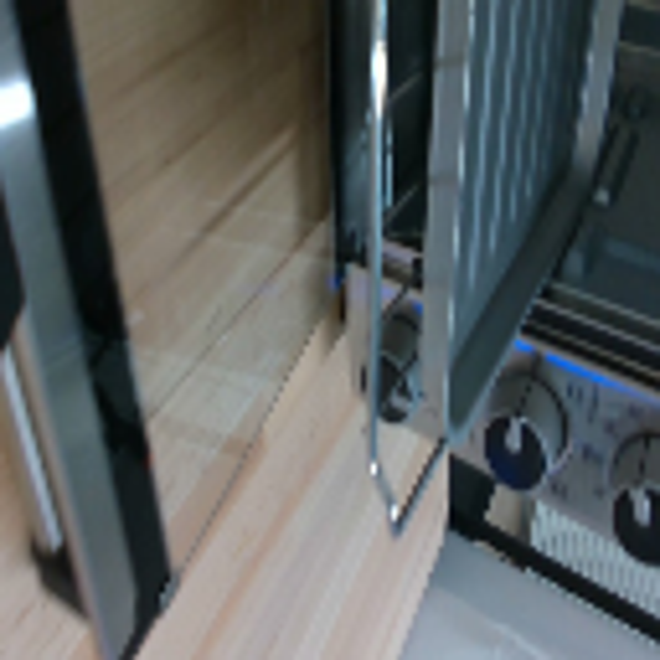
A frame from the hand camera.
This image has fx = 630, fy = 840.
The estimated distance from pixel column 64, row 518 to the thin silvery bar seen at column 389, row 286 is 19cm.
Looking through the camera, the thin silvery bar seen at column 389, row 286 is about 32cm away.
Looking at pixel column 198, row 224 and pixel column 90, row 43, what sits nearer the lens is pixel column 90, row 43.
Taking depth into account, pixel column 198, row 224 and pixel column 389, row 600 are 44cm apart.
